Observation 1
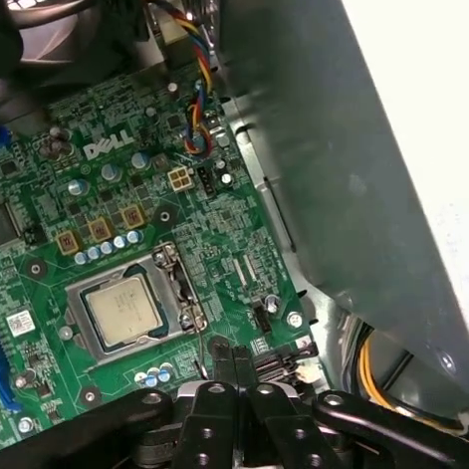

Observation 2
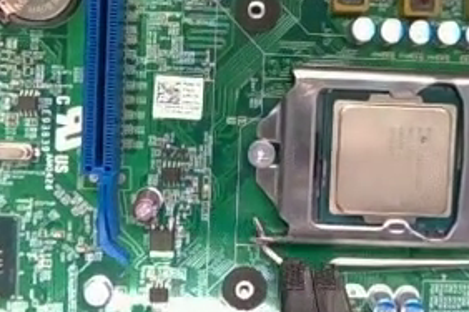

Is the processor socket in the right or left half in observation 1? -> Left
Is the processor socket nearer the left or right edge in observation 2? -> Right
